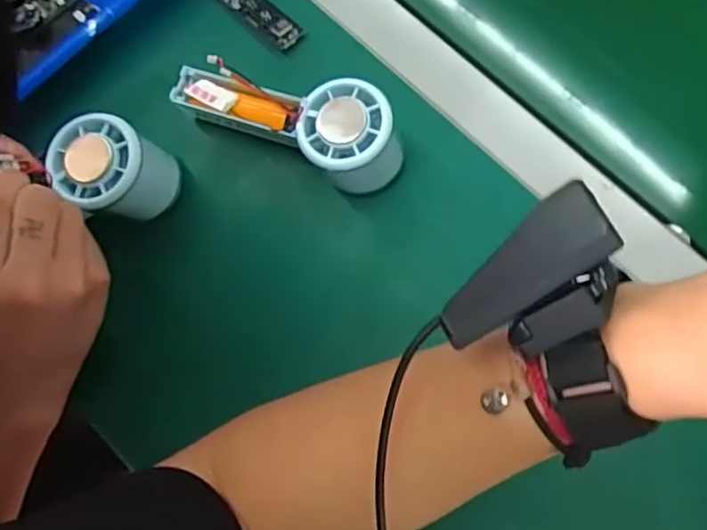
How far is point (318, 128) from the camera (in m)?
0.373
